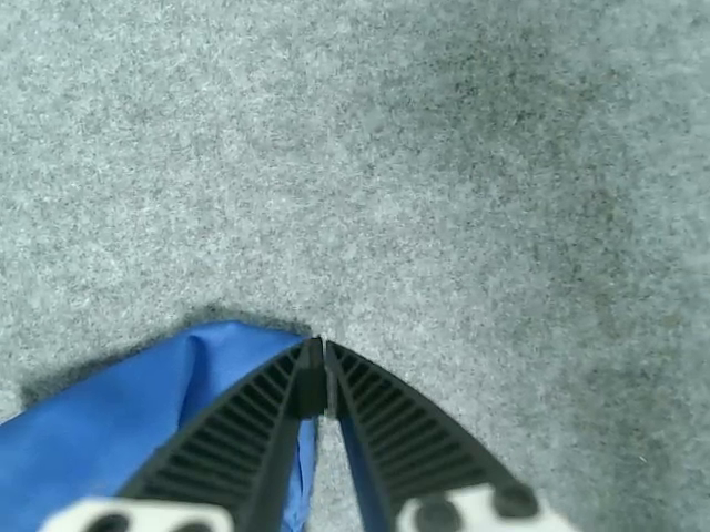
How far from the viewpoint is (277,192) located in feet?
0.775

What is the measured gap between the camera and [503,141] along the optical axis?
226 millimetres

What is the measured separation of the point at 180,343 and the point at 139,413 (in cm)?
3.4

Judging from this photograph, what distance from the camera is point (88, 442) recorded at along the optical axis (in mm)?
217

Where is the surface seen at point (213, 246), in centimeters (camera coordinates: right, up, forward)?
(-6.8, 1.0, 24.4)

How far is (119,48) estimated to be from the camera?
236mm

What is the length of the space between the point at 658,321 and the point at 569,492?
0.092 meters

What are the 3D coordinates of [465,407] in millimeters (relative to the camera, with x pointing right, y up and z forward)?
(54, -68, 243)

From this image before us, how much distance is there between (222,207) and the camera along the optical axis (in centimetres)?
24.1

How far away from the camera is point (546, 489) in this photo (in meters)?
0.245

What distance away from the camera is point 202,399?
229 mm

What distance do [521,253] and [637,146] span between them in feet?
0.219

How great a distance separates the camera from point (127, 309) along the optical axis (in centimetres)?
25.3

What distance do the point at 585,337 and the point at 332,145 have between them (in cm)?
14.7

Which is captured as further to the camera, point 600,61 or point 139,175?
point 139,175

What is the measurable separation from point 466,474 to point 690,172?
0.671 ft

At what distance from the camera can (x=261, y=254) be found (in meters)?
0.242

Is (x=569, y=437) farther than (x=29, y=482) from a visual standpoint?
Yes

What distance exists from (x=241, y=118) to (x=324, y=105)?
0.129 ft

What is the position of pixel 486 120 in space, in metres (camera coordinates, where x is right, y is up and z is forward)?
(0.060, 0.066, 0.225)
